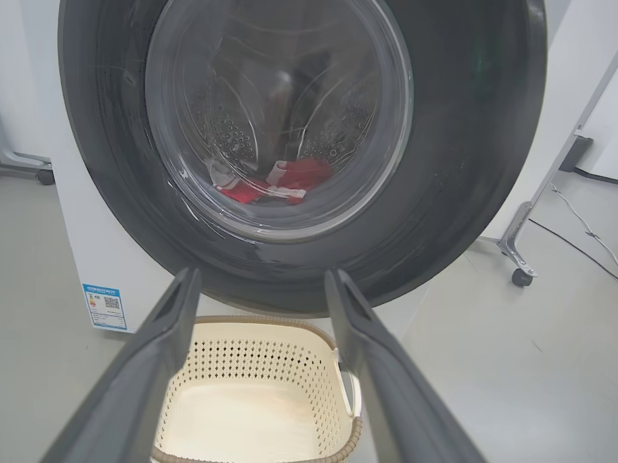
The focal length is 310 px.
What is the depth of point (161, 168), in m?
0.415
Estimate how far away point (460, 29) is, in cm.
28.3
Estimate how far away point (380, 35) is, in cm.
32.4
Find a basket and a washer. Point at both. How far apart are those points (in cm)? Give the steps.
Basket: pixel (255, 406), depth ≈ 54.1 cm
Washer: pixel (364, 100), depth ≈ 37.9 cm
Difference in the image plane ≈ 47.6 cm
Depth difference = 54.1 - 37.9 = 16.2 cm
Total distance = √(difference in the image plane² + depth difference²) = √(47.6² + 16.2²) = 50.3 cm
